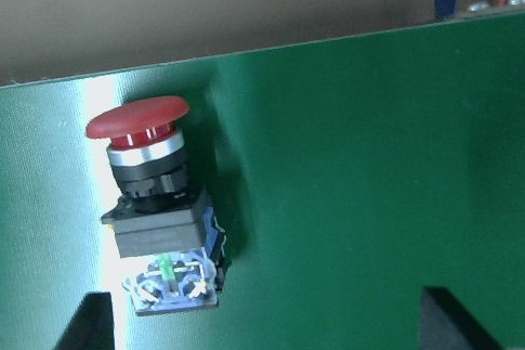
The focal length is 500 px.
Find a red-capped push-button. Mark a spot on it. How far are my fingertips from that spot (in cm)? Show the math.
Where the fingertips would meet: pixel (263, 300), depth: about 16.0 cm
Red-capped push-button: pixel (139, 124), depth: about 18.2 cm
Forward = object depth - fingertip depth = 18.2 - 16.0 = 2.2 cm
Right of the fingertips: about -4.3 cm
Down from the fingertips: about -5.6 cm
Distance = sqrt(forward^2 + right^2 + down^2) = sqrt(2.2^2 + (-4.3)^2 + (-5.6)^2) = 7.4 cm
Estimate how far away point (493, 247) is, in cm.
19.4
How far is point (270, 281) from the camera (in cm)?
21.0
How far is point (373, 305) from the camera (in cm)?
20.4
